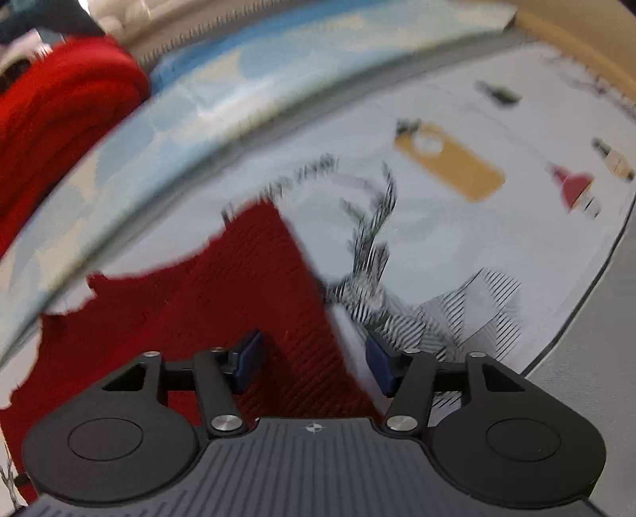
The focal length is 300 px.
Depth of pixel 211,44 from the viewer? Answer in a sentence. The camera is 55.2 cm from pixel 211,44.
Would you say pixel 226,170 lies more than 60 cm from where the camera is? No
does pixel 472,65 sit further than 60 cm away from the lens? No
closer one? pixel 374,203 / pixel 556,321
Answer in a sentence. Pixel 556,321 is closer to the camera.
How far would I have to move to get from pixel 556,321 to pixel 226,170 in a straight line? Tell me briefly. 34.2 cm
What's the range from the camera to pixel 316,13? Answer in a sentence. The camera is 53.4 cm from pixel 316,13.
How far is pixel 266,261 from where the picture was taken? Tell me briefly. Depth: 17.3 cm.
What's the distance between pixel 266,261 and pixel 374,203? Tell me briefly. Just about 11.7 cm.
